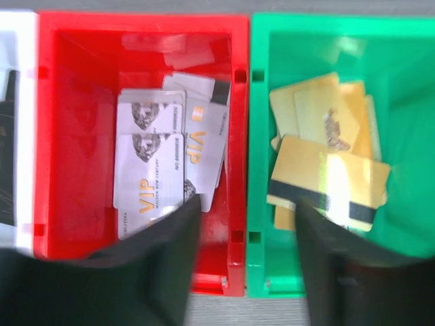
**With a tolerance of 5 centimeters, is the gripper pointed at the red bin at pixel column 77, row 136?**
No.

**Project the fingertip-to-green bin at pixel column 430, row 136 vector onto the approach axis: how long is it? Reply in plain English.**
About 5 centimeters along the axis.

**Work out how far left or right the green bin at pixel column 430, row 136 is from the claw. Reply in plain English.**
11 centimeters to the right to line up with the green bin at pixel column 430, row 136.

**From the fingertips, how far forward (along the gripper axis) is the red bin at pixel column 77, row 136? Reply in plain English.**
Around 6 centimeters to go.

